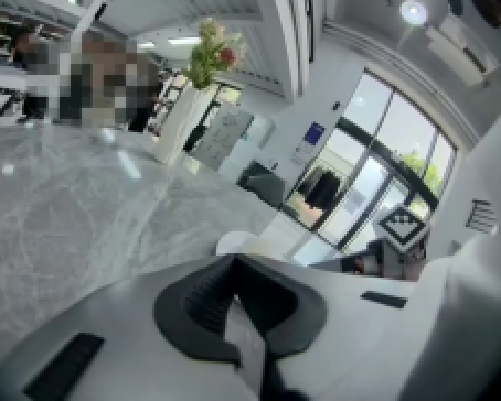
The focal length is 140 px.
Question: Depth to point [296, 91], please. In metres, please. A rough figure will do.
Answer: Estimated at 2.5 meters.

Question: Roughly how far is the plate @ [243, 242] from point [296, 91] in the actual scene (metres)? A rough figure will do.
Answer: Roughly 3.4 meters in a straight line.

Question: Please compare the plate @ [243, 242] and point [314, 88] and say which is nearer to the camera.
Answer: The plate @ [243, 242] is closer to the camera.

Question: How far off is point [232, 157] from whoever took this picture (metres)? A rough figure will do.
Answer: 2.9 meters or so.

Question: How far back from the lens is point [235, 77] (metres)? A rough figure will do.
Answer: Roughly 3.0 meters from the viewpoint.

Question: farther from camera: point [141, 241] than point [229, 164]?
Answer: Nope

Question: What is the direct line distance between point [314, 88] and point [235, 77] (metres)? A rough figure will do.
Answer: Best guess: 2.0 meters.

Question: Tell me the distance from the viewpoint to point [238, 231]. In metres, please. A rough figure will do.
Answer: Maybe 0.3 meters.

